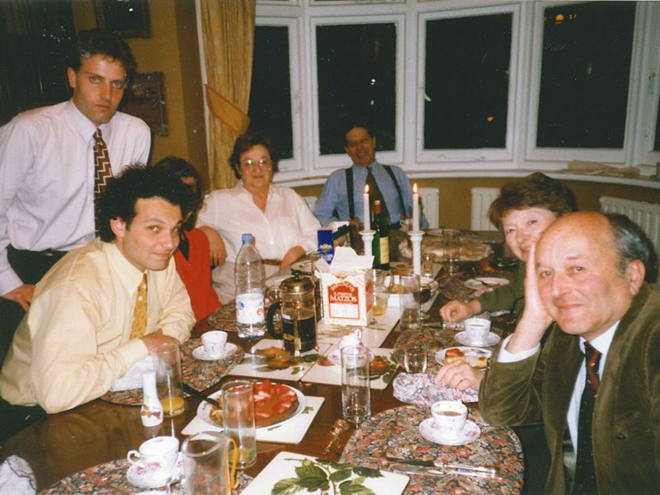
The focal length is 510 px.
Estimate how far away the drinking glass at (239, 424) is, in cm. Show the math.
Endpoints: (236, 380), (242, 469)
Actual span ≈ 19.8 cm
Apparent span = √((242 − 236)² + (469 − 380)²) = 89 px
Distance = focal length × actual span ÷ apparent span = 510 × 19.8 ÷ 89 = 113.5 cm
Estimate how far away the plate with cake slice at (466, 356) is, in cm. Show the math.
Endpoints: (435, 354), (489, 359)
Actual span ≈ 17.2 cm
Apparent span = √((489 − 435)² + (359 − 354)²) = 54 px
Distance = focal length × actual span ÷ apparent span = 510 × 17.2 ÷ 54 = 162.4 cm
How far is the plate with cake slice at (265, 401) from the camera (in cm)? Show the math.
Endpoints: (202, 403), (303, 403)
Actual span ≈ 25.8 cm
Apparent span = 303 − 202 = 101 px
Distance = focal length × actual span ÷ apparent span = 510 × 25.8 ÷ 101 = 130.3 cm
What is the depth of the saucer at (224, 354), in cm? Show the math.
Endpoints: (191, 354), (237, 349)
Actual span ≈ 15.0 cm
Apparent span = √((237 − 191)² + (354 − 349)²) = 46 px
Distance = focal length × actual span ÷ apparent span = 510 × 15.0 ÷ 46 = 166.3 cm
